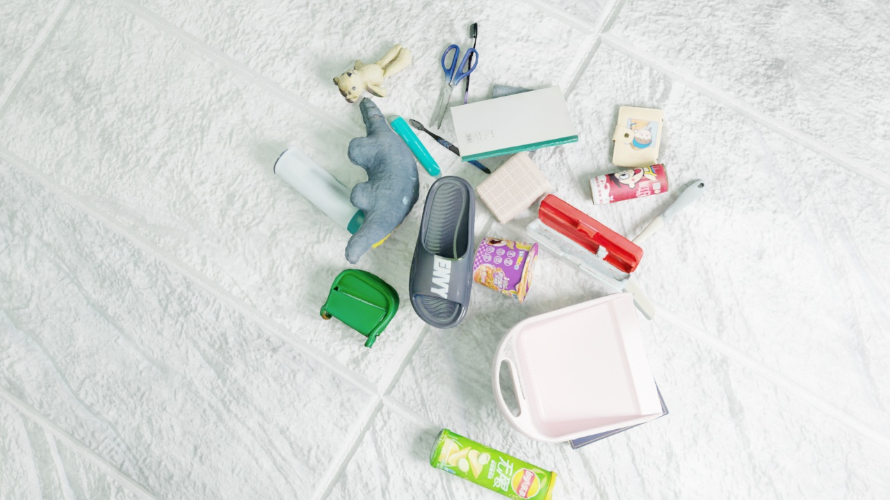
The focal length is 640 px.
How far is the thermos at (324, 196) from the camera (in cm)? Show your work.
Edges: (280, 155), (363, 222)
Real size parallel to the image plane ≈ 20.1 cm
Size in pixels = sqrt((363 - 280)^2 + (222 - 155)^2) = 107 px
Depth = focal length * real size / size in pixels = 640 * 20.1 / 107 = 120.2 cm
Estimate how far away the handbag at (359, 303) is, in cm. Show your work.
Edges: (331, 284), (389, 323)
Real size parallel to the image plane ≈ 12.9 cm
Size in pixels = sqrt((389 - 331)^2 + (323 - 284)^2) = 70 px
Depth = focal length * real size / size in pixels = 640 * 12.9 / 70 = 117.9 cm
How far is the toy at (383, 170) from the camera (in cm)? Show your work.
Edges: (362, 99), (358, 261)
Real size parallel to the image plane ≈ 29.7 cm
Size in pixels = sqrt((362 - 358)^2 + (261 - 99)^2) = 162 px
Depth = focal length * real size / size in pixels = 640 * 29.7 / 162 = 117.3 cm
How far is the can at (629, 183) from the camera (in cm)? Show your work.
Edges: (591, 191), (667, 177)
Real size parallel to the image plane ≈ 14.0 cm
Size in pixels = sqrt((667 - 591)^2 + (191 - 177)^2) = 77 px
Depth = focal length * real size / size in pixels = 640 * 14.0 / 77 = 116.4 cm
